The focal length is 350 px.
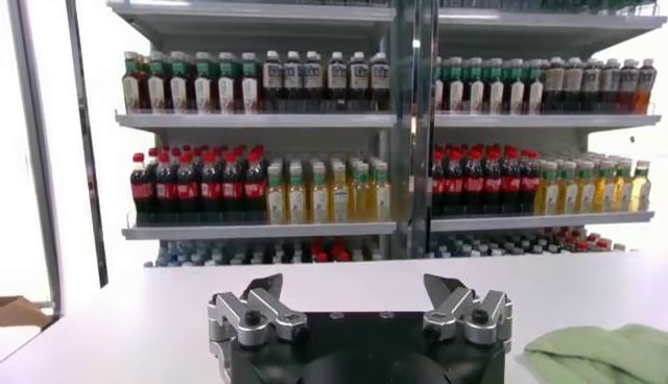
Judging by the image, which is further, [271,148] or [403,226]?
[271,148]

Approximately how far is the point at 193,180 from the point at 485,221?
1.000 m

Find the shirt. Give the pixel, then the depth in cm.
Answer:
[600,349], 34.4 cm

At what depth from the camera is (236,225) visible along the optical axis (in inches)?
44.39

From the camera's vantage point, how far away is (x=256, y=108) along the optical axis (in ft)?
3.693

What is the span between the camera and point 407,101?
1059 mm

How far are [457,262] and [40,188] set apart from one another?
6.381 feet

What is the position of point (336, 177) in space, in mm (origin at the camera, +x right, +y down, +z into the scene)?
(8, -66, 1160)

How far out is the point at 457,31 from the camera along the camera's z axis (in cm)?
124.7

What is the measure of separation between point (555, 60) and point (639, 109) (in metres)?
0.382

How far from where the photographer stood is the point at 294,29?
123.7 cm

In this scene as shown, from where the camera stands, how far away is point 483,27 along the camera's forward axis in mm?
1194

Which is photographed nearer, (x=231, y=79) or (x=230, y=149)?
(x=231, y=79)

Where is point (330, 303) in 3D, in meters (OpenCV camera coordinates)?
(-0.005, 0.151, 0.492)

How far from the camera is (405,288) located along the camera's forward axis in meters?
0.536

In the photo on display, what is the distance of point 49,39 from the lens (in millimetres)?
1584

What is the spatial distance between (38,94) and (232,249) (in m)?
1.251

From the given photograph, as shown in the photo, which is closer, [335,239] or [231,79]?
[231,79]
